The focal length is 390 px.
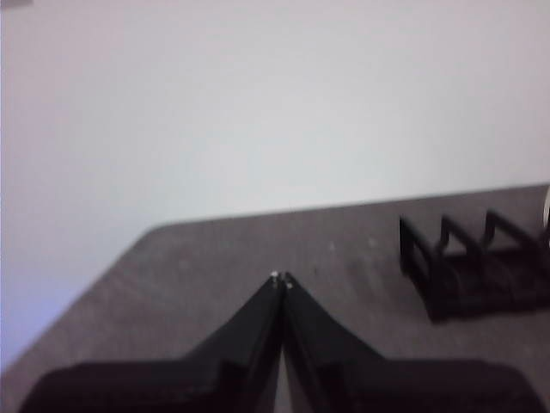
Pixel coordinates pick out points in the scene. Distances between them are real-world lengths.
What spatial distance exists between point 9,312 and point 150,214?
1.333ft

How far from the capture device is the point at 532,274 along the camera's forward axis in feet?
1.519

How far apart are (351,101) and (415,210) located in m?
0.238

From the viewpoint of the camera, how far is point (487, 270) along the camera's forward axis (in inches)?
18.12

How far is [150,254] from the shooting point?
691mm

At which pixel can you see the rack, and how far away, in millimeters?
(473, 268), 483 millimeters

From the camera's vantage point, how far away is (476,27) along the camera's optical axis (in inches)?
27.32

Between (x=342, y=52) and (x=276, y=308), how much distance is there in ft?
2.270

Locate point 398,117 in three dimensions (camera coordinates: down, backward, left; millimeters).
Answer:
(-173, -753, -225)

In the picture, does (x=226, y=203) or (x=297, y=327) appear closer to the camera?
(x=297, y=327)

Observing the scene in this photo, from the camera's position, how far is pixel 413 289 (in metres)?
0.482

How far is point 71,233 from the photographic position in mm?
834

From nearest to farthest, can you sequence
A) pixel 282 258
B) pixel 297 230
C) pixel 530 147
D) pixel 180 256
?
pixel 282 258
pixel 180 256
pixel 297 230
pixel 530 147

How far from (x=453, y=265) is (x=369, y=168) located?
0.333 metres

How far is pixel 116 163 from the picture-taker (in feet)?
2.591

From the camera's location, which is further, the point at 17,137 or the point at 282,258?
the point at 17,137

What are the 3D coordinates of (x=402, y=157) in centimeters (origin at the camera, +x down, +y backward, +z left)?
(-9.8, -78.0, -24.2)

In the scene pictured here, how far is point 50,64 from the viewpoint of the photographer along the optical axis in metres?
0.732
